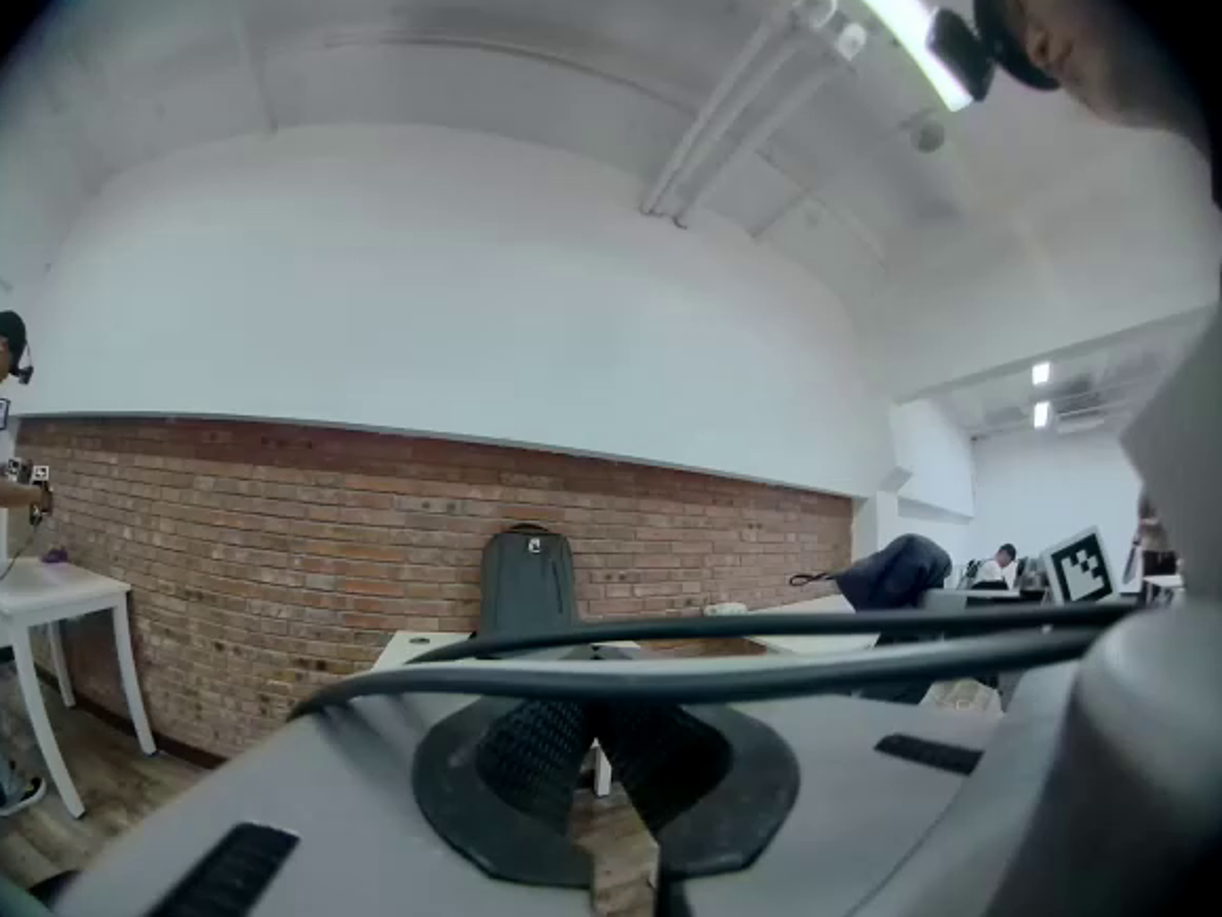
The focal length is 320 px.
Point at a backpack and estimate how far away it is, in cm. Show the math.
Position in the image: (529, 582)
Opposite edges: (481, 580), (574, 576)
Apparent size = sqrt((574 - 481)^2 + (580 - 576)^2) = 93 px
Actual size ≈ 28.3 cm
Distance from the camera = focal length * actual size / apparent size = 320 * 28.3 / 93 = 97.4 cm
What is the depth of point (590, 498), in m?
1.220
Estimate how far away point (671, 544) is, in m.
1.316
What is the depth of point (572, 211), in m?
1.124
